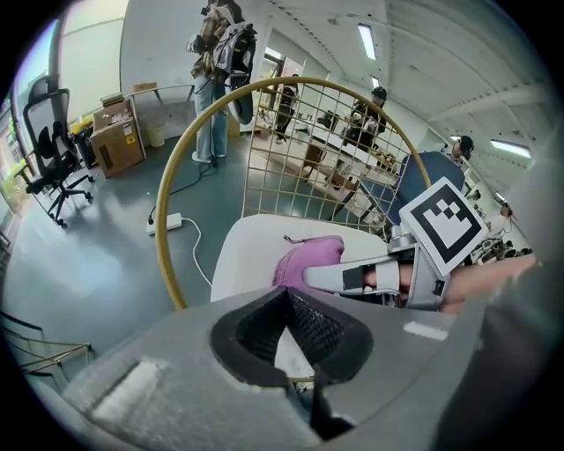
Of point (317,255) and point (372,307), which is a longer way from the camera? Answer in JSON. -> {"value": "point (317,255)"}
Where along the depth axis is point (266,112), counting from the camera, in millimetres? Answer in JSON. -> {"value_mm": 2616}
Would point (196,157) be more than 570 millimeters from the camera in this shot? Answer in JSON. -> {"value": true}
Looking at this photo, what's the depth of point (314,157), in millimetres? Answer in JSON. -> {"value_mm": 1260}
How far is point (220,229) from me, looking through this camera, in millimetres? Answer in JSON. -> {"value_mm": 717}
